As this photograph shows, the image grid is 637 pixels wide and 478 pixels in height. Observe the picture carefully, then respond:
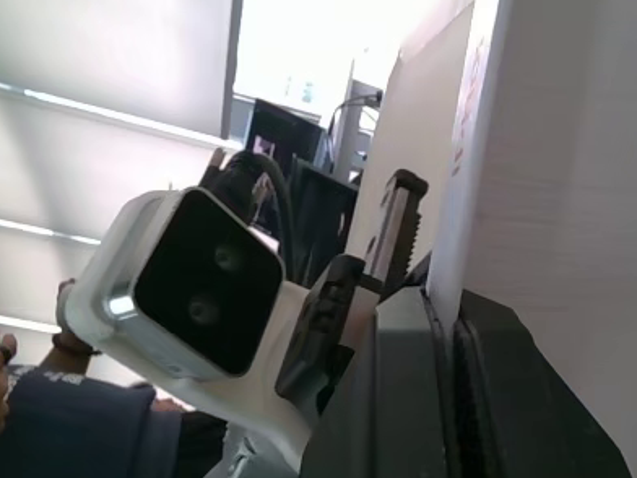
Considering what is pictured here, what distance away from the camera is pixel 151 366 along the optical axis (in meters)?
0.175

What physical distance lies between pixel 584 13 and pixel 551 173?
3.6 centimetres

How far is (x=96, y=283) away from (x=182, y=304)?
0.021 m

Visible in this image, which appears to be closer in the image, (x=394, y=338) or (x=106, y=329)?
(x=394, y=338)

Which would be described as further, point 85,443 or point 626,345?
point 85,443

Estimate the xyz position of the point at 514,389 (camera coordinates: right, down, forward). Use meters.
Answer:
(0.021, 0.016, 0.066)

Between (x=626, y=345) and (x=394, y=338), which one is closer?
(x=394, y=338)

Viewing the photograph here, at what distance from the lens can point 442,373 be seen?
2.85 inches

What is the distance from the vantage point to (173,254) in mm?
165

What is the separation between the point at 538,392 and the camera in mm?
66

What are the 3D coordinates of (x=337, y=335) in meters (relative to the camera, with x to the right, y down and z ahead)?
(0.005, 0.025, 0.164)

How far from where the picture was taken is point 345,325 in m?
0.165

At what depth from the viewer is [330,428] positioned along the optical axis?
67 mm

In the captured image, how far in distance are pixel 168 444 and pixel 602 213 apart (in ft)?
2.767

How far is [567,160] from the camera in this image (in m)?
0.134

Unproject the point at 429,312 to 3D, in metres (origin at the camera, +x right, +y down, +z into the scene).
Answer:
(0.015, 0.010, 0.082)

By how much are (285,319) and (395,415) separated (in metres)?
0.124

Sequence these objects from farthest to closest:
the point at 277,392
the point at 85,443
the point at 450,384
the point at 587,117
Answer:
the point at 85,443 > the point at 277,392 > the point at 587,117 > the point at 450,384

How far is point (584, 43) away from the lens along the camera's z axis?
5.33 inches

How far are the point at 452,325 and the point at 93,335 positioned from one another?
11.0 cm

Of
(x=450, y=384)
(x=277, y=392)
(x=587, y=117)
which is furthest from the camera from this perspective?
(x=277, y=392)

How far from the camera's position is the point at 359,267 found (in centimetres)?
18.0

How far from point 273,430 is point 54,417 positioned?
31.05 inches
